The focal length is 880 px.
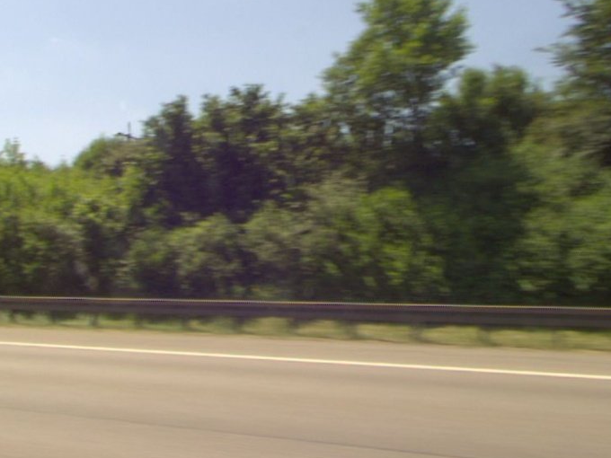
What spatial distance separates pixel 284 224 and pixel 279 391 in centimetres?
1523

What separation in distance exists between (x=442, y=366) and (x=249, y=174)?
1649cm

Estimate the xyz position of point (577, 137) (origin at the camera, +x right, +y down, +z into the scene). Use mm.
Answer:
(7362, -2381, 25132)

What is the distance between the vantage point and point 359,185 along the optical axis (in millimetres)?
26789

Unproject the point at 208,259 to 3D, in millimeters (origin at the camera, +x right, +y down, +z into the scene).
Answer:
(-2894, 870, 25726)

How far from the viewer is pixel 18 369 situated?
12.3m

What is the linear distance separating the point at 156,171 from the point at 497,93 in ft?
35.5

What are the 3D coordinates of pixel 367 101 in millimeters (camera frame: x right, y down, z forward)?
(1735, -3587, 26326)

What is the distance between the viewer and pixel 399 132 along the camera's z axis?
88.0 ft

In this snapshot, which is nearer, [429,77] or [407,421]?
[407,421]

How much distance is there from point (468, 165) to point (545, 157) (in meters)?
2.12

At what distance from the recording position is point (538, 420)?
28.5 ft

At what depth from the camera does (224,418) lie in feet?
27.8

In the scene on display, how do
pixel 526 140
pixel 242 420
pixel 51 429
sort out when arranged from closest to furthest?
pixel 51 429, pixel 242 420, pixel 526 140

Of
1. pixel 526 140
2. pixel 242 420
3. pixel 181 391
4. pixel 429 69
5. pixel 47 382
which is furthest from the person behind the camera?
pixel 526 140

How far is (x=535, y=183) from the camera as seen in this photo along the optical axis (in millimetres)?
24064

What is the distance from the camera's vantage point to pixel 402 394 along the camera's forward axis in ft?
33.9

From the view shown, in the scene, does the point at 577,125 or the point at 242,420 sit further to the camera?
the point at 577,125

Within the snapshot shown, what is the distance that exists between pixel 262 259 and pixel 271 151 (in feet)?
11.5

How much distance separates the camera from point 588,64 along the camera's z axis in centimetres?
2653

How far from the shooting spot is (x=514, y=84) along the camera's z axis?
27.8 m

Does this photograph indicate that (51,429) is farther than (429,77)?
No

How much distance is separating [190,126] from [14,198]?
6.77 meters
